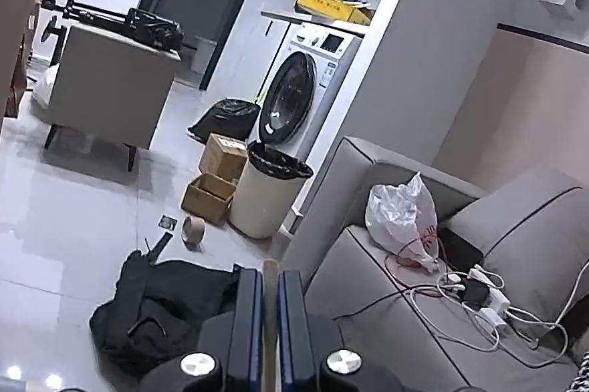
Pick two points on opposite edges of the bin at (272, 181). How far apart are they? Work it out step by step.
True span ≈ 20.3 cm
Opposite edges: (238, 182), (291, 206)
Apparent span = √((291 − 238)² + (206 − 182)²) = 58 px
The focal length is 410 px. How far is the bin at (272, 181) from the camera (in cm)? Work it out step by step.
Depth = focal length × true span / apparent span = 410 × 20.3 / 58 = 143.5 cm
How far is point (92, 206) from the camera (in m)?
1.231
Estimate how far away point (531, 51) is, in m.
1.339
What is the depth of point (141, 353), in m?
0.706
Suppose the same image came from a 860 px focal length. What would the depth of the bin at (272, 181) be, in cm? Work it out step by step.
Depth = focal length × true span / apparent span = 860 × 20.3 / 58 = 301.0 cm
